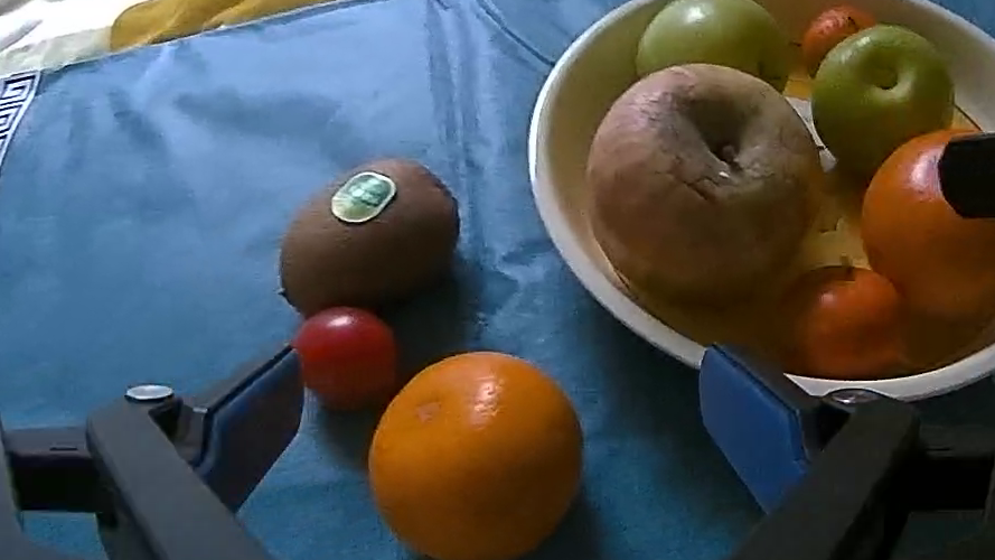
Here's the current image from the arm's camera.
Query: Locate the red tomato at (348, 356) first; is the cream bowl at (572, 76) on its left or right side in the image?
Result: right
Query: Which horizontal direction does the brown wrinkled apple take toward the orange at (477, 457) in this image, right or left?
Result: left
Query: Is the cream bowl at (572, 76) closer to the camera or farther from it than the orange at (477, 457)?
Result: farther
Query: To head to the red tomato at (348, 356), should the cream bowl at (572, 76) move down or up in the image?
Result: down
Query: is the kiwi less than 0.08 meters across
Yes or no?
Result: yes
